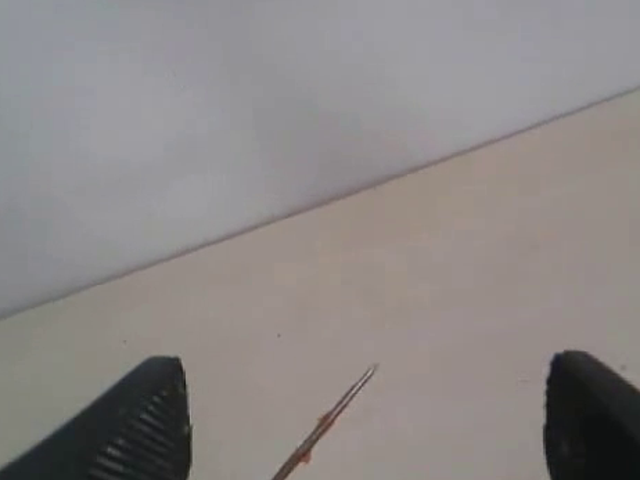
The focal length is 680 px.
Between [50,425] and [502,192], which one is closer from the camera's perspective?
[502,192]

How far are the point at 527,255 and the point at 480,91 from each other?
100 millimetres

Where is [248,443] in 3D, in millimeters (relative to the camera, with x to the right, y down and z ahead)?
(-40, 115, 394)

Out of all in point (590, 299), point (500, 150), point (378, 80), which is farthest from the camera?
point (500, 150)

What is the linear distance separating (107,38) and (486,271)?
24.1 centimetres

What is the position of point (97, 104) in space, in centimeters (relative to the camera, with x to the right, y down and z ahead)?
(-13.0, -8.0, 40.9)

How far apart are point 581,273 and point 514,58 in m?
0.124

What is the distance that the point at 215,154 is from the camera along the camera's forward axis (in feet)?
1.446

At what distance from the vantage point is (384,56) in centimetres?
37.4

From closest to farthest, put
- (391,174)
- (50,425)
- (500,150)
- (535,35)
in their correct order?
(535,35), (500,150), (391,174), (50,425)

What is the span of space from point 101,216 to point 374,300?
0.212 metres

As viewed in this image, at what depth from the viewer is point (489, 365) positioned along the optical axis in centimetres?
34.4

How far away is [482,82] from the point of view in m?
0.387

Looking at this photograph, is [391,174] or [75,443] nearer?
[75,443]

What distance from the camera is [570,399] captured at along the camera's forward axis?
106 mm

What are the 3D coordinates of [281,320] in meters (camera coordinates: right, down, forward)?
(-0.024, 0.051, 0.435)

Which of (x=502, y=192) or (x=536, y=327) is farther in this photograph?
(x=502, y=192)

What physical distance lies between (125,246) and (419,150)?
0.767ft

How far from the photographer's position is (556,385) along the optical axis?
0.113 m

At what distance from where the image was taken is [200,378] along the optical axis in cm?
44.1

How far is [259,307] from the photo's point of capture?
0.450 m

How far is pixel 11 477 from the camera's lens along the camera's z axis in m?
0.083

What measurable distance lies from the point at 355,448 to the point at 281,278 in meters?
0.135
